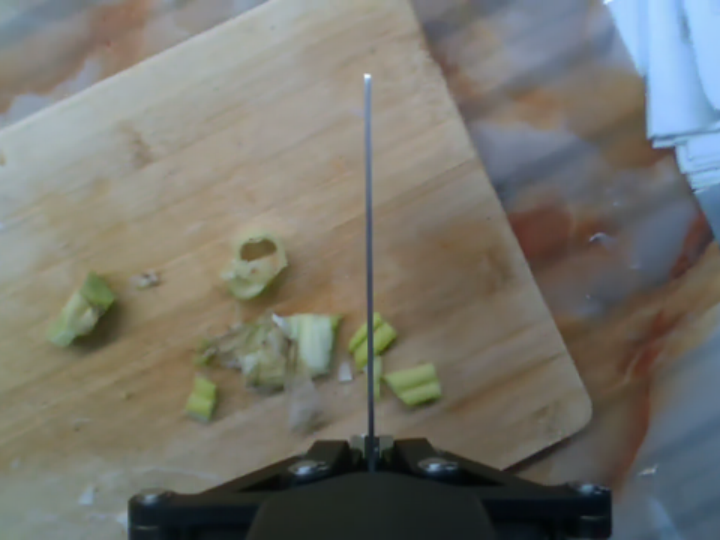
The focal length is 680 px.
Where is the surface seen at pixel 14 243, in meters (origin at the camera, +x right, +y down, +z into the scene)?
(-0.145, -0.011, 0.291)

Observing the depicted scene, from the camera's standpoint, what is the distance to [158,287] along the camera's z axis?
0.975ft

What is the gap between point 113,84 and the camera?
28.6 cm

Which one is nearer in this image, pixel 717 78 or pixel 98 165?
pixel 98 165

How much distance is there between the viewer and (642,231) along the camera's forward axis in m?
0.327

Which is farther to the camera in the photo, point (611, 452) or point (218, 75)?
point (611, 452)

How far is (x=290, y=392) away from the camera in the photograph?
0.298 m

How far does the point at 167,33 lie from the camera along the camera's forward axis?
302 mm

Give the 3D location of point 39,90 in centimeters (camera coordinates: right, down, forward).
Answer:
(-14.0, -7.8, 30.2)

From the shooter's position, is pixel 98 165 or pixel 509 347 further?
pixel 509 347

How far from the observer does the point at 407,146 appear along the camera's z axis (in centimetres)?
29.8

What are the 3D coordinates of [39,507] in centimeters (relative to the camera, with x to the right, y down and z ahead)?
(-14.1, 10.5, 30.7)

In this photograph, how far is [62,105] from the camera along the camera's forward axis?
11.28 inches

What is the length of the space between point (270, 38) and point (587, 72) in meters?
0.148

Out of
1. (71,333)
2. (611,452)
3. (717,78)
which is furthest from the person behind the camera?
(611,452)

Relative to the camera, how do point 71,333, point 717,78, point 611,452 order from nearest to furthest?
point 71,333, point 717,78, point 611,452

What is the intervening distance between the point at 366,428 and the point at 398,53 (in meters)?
0.168

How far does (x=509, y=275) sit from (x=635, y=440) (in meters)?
0.115

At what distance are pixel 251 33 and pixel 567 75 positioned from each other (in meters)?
0.147

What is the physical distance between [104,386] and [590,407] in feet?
0.729

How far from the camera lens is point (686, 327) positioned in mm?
335

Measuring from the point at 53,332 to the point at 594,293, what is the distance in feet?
0.811

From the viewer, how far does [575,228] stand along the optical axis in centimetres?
32.5
